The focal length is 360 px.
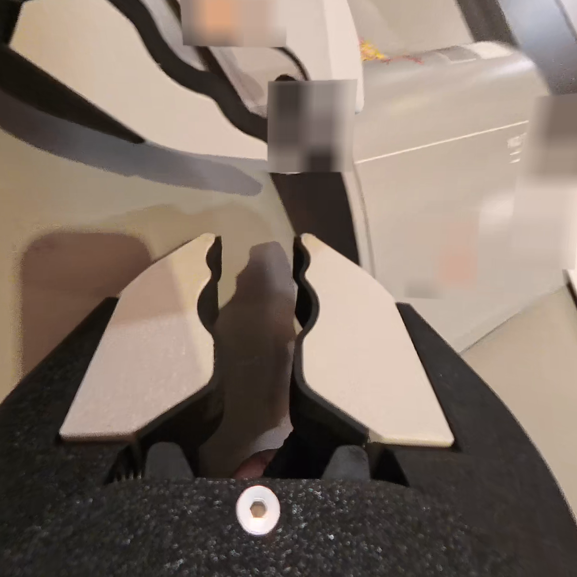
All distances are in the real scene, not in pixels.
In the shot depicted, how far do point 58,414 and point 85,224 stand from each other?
9.8cm

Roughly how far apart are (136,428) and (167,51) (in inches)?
4.00

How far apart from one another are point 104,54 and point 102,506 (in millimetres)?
104

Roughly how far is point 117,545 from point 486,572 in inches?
1.85

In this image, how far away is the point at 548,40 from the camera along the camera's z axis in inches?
11.65

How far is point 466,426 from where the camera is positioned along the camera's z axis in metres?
0.071

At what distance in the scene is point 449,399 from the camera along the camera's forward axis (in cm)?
7.5

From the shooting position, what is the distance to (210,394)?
0.072 m

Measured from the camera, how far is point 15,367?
12.0 cm

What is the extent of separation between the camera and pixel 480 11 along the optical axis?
0.271m

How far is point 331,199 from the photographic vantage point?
0.606 ft

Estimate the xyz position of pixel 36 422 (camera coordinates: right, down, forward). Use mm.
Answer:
(-46, 24, 62)

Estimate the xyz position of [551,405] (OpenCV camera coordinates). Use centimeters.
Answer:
(13.8, 6.0, 20.9)

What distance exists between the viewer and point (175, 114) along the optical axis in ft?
0.333

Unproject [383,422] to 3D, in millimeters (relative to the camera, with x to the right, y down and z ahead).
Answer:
(17, 24, 70)

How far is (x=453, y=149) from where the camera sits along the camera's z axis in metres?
0.147
